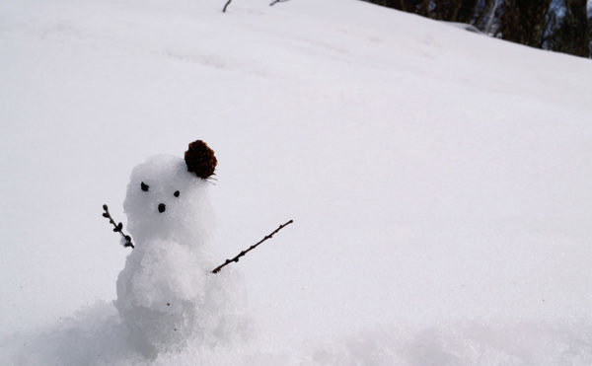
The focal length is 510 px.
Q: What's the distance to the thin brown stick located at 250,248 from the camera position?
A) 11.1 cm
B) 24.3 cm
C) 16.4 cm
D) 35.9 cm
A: D
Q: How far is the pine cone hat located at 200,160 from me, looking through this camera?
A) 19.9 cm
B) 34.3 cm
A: B
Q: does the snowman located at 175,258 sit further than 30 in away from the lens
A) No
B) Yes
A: A
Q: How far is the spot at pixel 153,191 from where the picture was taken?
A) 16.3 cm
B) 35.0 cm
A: B
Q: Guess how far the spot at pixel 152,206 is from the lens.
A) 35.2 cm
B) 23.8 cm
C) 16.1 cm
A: A
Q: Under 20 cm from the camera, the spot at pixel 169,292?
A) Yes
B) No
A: B
